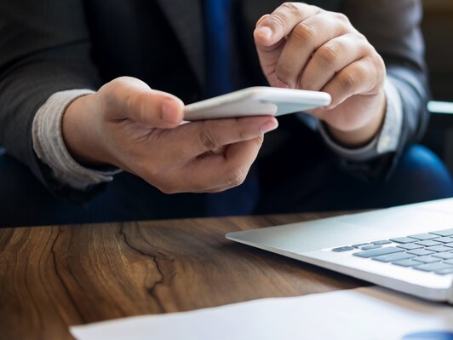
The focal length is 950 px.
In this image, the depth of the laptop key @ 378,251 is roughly 0.79 metres.
